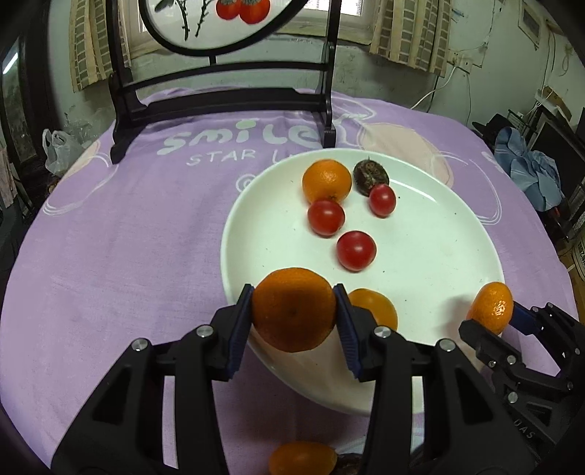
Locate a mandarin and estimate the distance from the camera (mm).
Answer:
[294, 314], 96 mm

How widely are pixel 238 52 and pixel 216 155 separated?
73.8 cm

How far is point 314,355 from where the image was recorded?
0.125m

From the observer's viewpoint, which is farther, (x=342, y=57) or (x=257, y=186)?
(x=342, y=57)

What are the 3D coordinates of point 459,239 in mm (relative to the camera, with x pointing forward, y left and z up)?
(193, -178, -8)

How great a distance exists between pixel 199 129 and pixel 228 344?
32.6cm

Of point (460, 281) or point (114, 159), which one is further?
point (114, 159)

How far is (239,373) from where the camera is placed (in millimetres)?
121

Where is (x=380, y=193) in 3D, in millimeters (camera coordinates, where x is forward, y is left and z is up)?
(197, -82, 37)

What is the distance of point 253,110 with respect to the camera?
308 millimetres

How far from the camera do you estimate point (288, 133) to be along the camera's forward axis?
0.294 m

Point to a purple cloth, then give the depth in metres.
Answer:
[128,238], 0.175 metres

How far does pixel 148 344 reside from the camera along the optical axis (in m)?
0.062

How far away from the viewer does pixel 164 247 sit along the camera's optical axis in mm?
173

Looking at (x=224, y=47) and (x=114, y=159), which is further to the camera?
(x=114, y=159)

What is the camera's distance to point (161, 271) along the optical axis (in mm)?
160

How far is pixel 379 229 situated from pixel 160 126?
15.26 inches

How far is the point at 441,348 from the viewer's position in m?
0.060

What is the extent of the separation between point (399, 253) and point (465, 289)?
0.078 m

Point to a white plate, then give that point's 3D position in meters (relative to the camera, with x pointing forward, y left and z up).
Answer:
(431,263), at (0.179, -0.129, -0.029)
